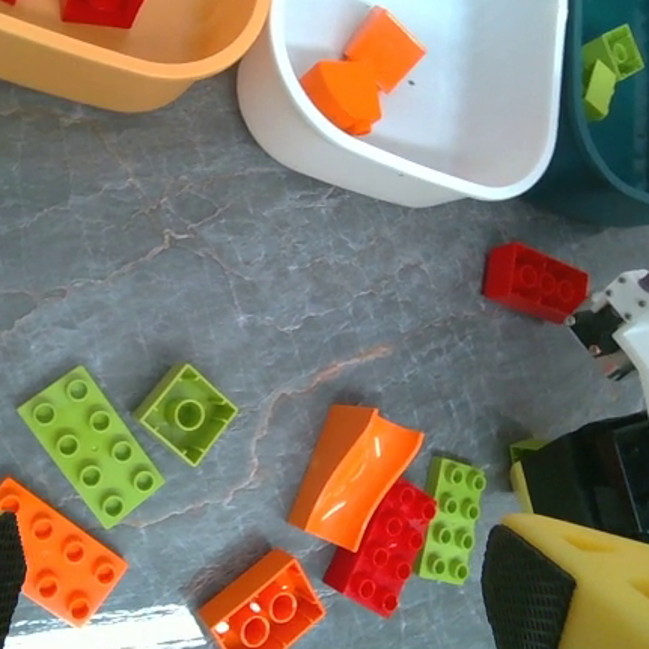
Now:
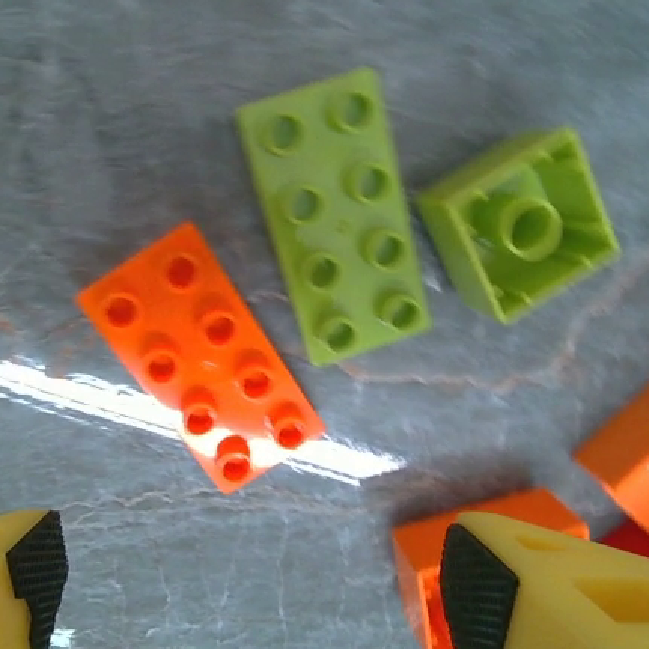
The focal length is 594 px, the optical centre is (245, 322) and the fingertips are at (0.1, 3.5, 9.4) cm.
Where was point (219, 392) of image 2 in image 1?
[55, 567]
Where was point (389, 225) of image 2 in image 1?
[119, 438]
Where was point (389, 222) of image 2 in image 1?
[119, 436]
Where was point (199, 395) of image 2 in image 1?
[44, 573]
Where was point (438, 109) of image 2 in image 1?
[127, 367]
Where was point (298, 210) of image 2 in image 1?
[66, 448]
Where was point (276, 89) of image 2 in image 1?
[34, 390]
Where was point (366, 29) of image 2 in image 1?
[74, 343]
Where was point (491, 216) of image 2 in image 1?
[168, 414]
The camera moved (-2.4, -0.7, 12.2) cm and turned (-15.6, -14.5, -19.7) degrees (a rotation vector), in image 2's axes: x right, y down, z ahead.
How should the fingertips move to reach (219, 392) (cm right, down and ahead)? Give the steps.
In image 1: (55, 567)
Lens distortion: small
Without the rotation = (55, 567) rotated by (15.6, 14.5, 19.7) degrees = (179, 343)
Disparity in y = 343 − 392 = -49 px
Pixels from centre = 343 − 322 = 21 px
Depth = (focal length × move down − pixels from centre × move ahead) / disparity = (594 × (-0.7) − 21 × 12.2) / (-49) = (-415.8 − 256.2) / (-49) = -672 / (-49) = 13.7 cm
Right of the camera = (x − centre x) × depth / focal length = (219 − 245) × 13.7 / 594 = -0.6 cm
Down from the camera = (y − centre y) × depth / focal length = (392 − 322) × 13.7 / 594 = 1.6 cm
From the fingertips = (right, down, depth) − fingertips = (-0.6, 1.6, 13.7) − (0.1, 3.5, 9.4) = (-0.7, -1.9, 4.3) cm
Between the fingers? no
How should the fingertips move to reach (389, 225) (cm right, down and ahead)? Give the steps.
In image 1: (119, 438)
Lens distortion: small
Without the rotation = (119, 438) rotated by (15.6, 14.5, 19.7) degrees = (266, 254)
Disparity in x = 266 − 389 = -123 px
Pixels from centre = 266 − 245 = 21 px
Depth = (focal length × move right − pixels from centre × move ahead) / disparity = (594 × (-2.4) − 21 × 12.2) / (-123) = (-1425.6 − 256.2) / (-123) = -1681.8 / (-123) = 13.7 cm
Right of the camera = (x − centre x) × depth / focal length = (389 − 245) × 13.7 / 594 = 3.3 cm
Down from the camera = (y − centre y) × depth / focal length = (225 − 322) × 13.7 / 594 = -2.2 cm
From the fingertips = (right, down, depth) − fingertips = (3.3, -2.2, 13.7) − (0.1, 3.5, 9.4) = (3.2, -5.7, 4.3) cm
Between the fingers? no
